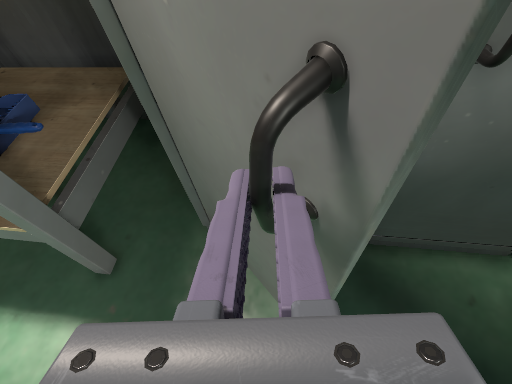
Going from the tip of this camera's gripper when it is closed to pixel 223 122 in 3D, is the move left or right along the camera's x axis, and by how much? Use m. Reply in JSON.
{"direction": "left", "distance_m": 0.032}

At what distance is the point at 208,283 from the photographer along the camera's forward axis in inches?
3.33

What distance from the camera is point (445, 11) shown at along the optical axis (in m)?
0.072

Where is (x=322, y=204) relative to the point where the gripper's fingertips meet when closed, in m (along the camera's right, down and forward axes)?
(0.040, 0.015, 0.016)

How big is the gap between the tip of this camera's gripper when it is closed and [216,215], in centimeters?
5.5

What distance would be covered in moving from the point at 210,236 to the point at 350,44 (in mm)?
87

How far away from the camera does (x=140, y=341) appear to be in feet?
0.191

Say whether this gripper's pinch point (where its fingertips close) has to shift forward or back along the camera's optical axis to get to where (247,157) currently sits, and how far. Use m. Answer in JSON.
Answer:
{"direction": "forward", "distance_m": 0.076}

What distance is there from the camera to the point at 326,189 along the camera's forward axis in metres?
0.169

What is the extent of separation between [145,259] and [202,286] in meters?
0.724

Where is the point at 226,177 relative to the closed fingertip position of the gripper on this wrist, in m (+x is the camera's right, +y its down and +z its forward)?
(-0.040, -0.011, 0.169)

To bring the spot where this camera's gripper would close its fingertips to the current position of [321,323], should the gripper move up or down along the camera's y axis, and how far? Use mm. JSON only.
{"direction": "down", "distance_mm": 35}

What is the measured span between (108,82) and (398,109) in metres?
0.882

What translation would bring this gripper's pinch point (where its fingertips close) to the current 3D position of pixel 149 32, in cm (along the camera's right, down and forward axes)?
(-10.4, -14.3, 9.2)

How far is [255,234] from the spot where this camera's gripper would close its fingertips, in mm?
229

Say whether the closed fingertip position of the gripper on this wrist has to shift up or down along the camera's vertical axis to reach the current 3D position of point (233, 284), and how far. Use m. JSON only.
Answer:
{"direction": "down", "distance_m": 0.035}

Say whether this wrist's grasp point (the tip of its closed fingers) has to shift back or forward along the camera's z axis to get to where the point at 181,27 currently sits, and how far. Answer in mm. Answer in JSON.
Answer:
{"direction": "forward", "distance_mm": 32}

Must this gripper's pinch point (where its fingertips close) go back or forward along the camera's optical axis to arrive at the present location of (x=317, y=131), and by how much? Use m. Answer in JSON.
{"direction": "back", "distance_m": 0.024}

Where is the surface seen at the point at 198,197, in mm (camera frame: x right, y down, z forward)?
(-128, 12, 618)

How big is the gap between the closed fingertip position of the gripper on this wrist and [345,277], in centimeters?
13.6
